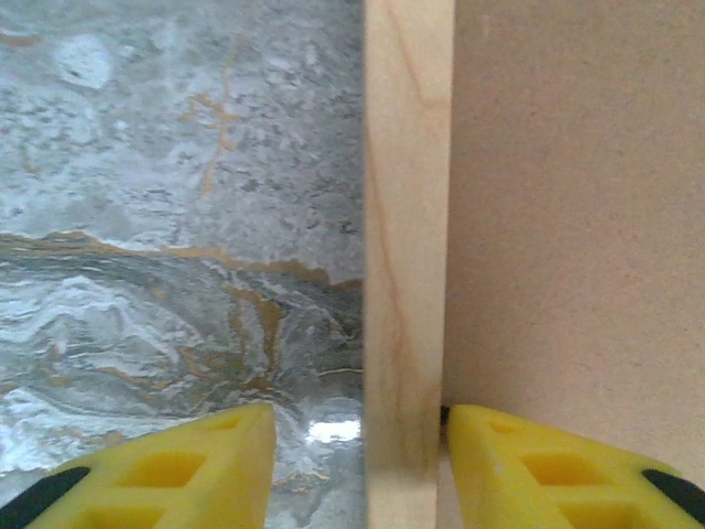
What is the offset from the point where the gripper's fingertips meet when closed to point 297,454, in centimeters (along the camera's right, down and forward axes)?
(-1.6, 1.2, 1.3)

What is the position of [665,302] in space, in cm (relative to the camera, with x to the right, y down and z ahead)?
(7.2, 0.9, 9.9)

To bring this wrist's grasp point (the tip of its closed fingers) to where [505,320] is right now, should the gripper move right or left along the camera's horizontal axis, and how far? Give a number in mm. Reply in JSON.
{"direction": "right", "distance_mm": 32}

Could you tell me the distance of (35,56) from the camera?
8.4 centimetres

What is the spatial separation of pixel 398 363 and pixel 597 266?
1.99 inches

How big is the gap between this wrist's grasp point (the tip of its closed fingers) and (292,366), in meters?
0.022

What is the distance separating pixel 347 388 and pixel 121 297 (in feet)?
0.181

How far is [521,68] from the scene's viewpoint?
8.7cm

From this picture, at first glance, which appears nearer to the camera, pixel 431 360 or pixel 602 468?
pixel 602 468

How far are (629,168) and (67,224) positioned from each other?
122 mm

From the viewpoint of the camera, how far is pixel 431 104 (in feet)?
0.247

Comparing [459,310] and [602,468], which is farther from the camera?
[459,310]

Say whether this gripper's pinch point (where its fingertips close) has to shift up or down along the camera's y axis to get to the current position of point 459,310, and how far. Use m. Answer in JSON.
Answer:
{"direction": "up", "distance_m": 0.025}

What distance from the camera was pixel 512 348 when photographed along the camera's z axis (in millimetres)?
99

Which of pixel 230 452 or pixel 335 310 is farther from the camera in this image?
pixel 335 310

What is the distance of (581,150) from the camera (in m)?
0.092

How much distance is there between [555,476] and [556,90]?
0.242ft

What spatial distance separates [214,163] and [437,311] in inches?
2.16

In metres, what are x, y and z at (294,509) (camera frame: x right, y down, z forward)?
(-0.016, 0.062, 0.109)

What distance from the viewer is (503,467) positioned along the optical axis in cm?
6.4

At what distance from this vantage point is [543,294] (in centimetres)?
9.6

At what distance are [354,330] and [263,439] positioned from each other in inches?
1.19

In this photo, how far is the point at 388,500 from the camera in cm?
9.2

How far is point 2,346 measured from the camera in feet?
0.315

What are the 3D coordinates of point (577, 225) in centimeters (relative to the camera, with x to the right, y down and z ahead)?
(4.8, -0.9, 9.4)
